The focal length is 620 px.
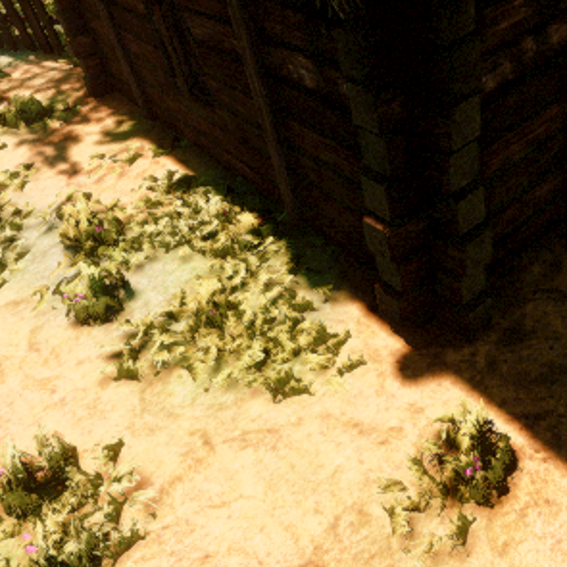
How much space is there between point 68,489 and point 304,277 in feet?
8.93

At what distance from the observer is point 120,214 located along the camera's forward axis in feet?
24.9

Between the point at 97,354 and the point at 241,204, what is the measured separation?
2.34 m

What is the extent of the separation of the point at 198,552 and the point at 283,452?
888 millimetres

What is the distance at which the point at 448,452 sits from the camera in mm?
4454

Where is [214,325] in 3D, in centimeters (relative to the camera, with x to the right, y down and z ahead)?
(-63, 38, 594)

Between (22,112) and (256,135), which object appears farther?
(22,112)

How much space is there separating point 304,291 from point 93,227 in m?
2.76

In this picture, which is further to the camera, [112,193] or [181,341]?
[112,193]

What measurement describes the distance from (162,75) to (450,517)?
6.40 m

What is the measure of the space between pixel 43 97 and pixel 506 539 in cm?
1038

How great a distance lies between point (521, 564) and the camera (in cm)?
382

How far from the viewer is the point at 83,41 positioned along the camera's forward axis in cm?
996

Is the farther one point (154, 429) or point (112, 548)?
point (154, 429)

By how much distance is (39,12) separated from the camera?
1196 cm

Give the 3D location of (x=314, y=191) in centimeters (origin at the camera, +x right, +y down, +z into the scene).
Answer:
(32, -93, 606)

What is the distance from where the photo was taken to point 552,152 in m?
5.16

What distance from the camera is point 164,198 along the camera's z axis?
7718 mm

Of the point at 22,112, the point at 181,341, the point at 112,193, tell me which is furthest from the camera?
the point at 22,112

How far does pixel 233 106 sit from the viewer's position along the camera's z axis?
6.60m

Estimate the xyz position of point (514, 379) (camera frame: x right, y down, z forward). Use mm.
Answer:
(1822, 745, 4736)

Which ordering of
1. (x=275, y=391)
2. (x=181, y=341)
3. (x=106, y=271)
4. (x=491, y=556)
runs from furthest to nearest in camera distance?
(x=106, y=271), (x=181, y=341), (x=275, y=391), (x=491, y=556)

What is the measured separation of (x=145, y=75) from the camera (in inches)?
343
